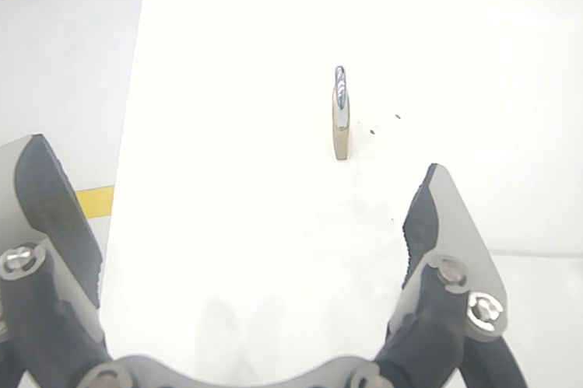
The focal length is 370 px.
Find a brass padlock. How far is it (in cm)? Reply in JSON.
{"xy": [342, 120], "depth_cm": 23.9}
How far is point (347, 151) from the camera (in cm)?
26.5
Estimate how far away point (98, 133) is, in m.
1.32
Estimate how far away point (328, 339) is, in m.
0.21
